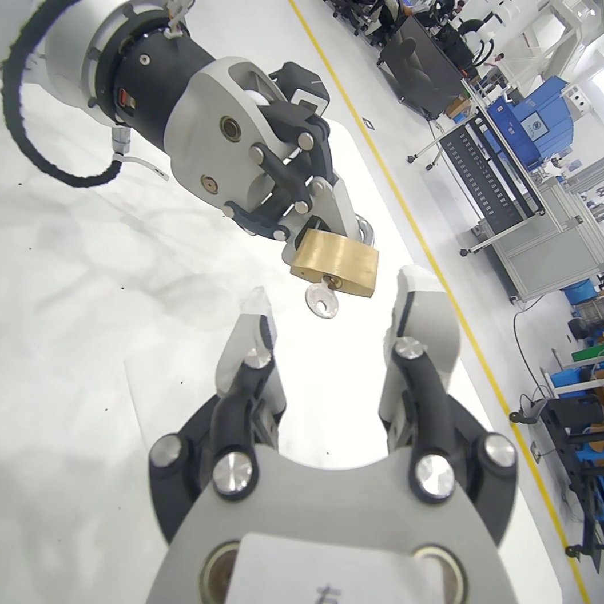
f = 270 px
Looking at the small brass padlock, how wide is it, in cm? Tell me briefly. Best guess: 3.0 cm.
The small brass padlock — real length, in cm? Tell me briefly. Around 4.7 cm, longest side.
What depth does the camera see the small brass padlock at, in cm? Tell me briefly. I'd say 15.1 cm.
